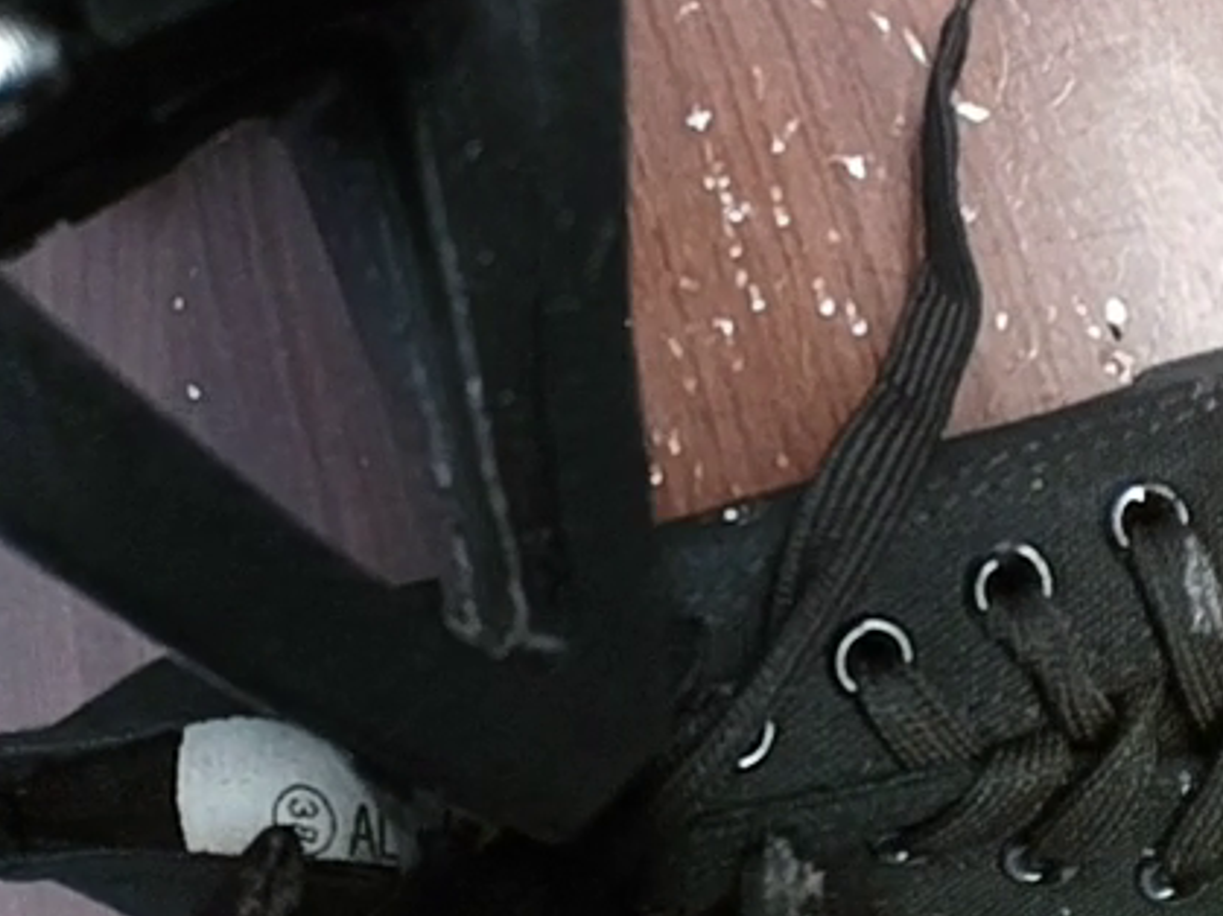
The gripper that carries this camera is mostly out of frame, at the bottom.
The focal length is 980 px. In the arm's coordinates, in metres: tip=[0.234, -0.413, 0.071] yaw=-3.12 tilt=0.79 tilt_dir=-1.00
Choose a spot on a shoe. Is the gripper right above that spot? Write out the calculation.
Shoe: pixel (1066, 684)
Where the gripper would land: (564, 863)
Gap right in the image ≈ 0.053 m
Gap up in the image ≈ 0.020 m
Image right, in the arm's axes = (cos(yaw), sin(yaw)) = (cos(-3.12), sin(-3.12)) = (-1.000, -0.022)
Image up, in the arm's axes = (-sin(yaw), cos(yaw)) = (0.022, -1.000)
Move = gap right × image right + gap up × image up = 0.053 × (-1.000, -0.022) + 0.020 × (0.022, -1.000) = (-0.053, -0.021) m
Goal = tip + move = (0.234, -0.413) + (-0.053, -0.021) = (0.181, -0.434) m
Distance to move = √((-0.053)² + (-0.021)²) = 0.057 m
Lined up (within 0.02 m)? 0.057 ≥ 0.02, so no
